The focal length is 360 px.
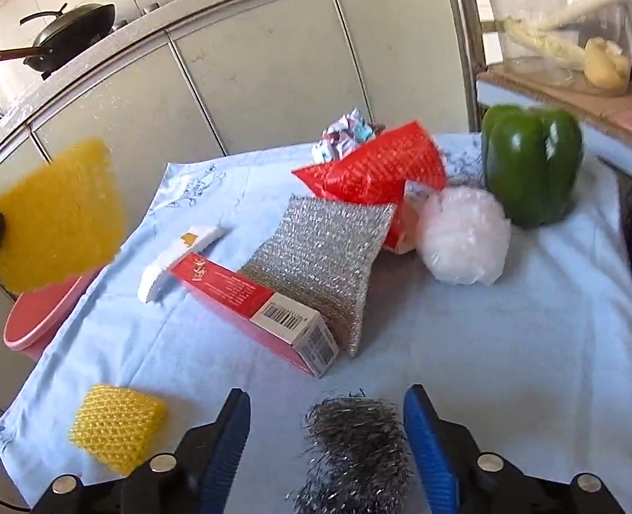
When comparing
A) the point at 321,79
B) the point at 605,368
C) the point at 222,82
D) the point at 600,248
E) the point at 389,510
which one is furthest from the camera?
the point at 321,79

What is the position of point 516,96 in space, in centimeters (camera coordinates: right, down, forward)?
(24.6, -21.0, 36.1)

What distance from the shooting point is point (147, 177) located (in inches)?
31.21

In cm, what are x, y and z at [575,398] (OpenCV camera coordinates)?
(12.9, 6.6, 13.1)

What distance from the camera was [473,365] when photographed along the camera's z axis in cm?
16.7

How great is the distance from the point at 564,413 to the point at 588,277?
0.094 m

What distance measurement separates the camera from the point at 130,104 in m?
0.683

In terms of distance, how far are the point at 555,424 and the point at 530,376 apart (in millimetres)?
30

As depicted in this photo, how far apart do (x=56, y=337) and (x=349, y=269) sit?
32.4 centimetres

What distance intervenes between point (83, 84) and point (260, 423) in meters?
0.820

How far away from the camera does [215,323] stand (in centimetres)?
25.2

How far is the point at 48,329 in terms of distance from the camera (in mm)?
325

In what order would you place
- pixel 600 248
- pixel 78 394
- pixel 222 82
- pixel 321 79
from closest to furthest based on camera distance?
pixel 600 248
pixel 78 394
pixel 222 82
pixel 321 79

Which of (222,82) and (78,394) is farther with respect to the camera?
(222,82)

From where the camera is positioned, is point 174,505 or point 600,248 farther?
point 600,248

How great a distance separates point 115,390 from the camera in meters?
0.206

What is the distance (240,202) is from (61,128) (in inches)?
24.79

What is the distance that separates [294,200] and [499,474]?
8.94 inches

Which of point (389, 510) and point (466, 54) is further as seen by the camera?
point (466, 54)

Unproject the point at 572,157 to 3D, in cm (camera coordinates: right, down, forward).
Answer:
(16.5, -7.1, 18.1)

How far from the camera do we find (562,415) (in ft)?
0.421

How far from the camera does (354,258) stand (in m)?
0.195

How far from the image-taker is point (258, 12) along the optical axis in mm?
666
